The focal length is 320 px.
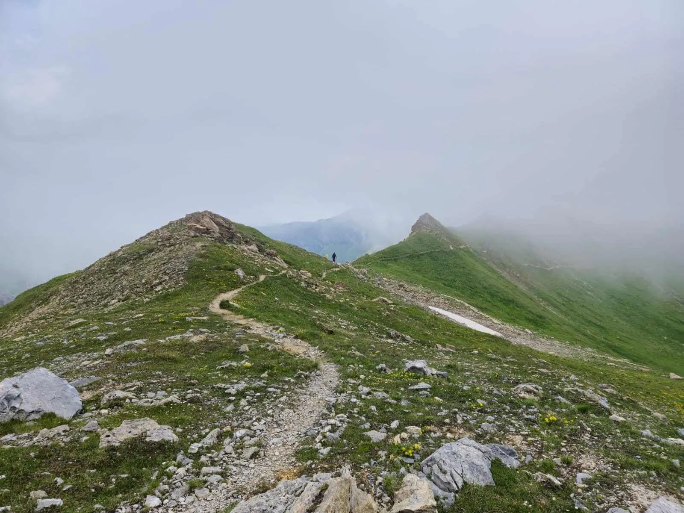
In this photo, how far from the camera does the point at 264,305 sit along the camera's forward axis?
121ft

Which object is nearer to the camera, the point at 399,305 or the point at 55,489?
the point at 55,489

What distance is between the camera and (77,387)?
16016 mm

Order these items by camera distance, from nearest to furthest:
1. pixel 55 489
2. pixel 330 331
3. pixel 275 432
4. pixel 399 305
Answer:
pixel 55 489 → pixel 275 432 → pixel 330 331 → pixel 399 305

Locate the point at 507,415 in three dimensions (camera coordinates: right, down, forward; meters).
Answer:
(8.56, 8.21, 16.36)

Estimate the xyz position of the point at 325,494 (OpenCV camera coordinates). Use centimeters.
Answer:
(-46, 679, 904)

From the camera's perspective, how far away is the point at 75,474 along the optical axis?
9797mm

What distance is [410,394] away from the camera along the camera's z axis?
18.7m

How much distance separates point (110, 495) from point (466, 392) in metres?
17.7

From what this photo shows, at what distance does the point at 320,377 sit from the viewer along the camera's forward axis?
2102 centimetres

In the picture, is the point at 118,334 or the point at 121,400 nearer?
the point at 121,400

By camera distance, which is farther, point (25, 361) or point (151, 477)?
point (25, 361)

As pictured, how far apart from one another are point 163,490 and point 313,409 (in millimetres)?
7632

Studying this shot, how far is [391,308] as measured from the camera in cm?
5097

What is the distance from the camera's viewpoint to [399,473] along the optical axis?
10781mm

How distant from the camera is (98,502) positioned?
886 cm

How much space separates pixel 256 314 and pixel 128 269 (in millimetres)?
27106

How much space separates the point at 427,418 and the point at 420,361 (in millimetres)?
10362

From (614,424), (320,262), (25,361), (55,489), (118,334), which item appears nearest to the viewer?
(55,489)

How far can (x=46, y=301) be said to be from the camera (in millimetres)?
48906

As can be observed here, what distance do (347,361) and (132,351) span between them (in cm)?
1485

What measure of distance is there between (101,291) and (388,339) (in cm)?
3829

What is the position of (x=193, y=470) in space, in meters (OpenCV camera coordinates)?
(-5.08, 7.28, 10.79)
